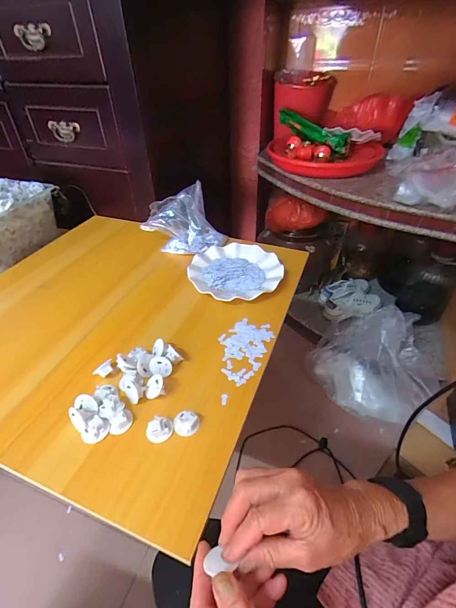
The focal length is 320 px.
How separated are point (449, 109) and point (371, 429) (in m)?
0.892

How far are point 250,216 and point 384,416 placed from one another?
952 mm

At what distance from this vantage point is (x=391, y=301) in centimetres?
130.7

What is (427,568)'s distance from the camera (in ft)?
1.163

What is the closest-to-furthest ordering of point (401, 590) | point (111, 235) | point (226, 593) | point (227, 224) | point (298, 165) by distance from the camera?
point (226, 593), point (401, 590), point (111, 235), point (298, 165), point (227, 224)

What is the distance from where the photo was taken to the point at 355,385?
102.4cm

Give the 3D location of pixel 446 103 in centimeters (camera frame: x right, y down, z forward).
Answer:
(55.0, -50.5, 80.3)

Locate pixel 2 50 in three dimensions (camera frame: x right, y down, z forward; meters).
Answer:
(-0.508, -0.569, 0.717)

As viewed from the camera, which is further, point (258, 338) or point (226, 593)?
point (258, 338)

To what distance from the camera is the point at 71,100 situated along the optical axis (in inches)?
28.70

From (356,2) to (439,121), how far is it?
390 mm

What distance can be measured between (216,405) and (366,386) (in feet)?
2.442

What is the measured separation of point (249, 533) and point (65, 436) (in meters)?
0.260

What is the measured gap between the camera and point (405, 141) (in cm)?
97.8

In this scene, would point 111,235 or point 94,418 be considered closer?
point 94,418

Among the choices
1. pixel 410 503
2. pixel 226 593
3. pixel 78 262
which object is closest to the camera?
pixel 226 593

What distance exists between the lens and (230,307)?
0.576 meters

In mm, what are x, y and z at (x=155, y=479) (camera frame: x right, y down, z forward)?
(-84, 202, 367)

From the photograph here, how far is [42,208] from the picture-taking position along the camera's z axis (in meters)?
0.810

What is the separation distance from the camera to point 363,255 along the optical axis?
52.95 inches

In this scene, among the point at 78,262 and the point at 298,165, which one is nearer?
the point at 78,262

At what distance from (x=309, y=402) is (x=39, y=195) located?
969 millimetres

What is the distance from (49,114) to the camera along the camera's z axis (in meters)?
0.764
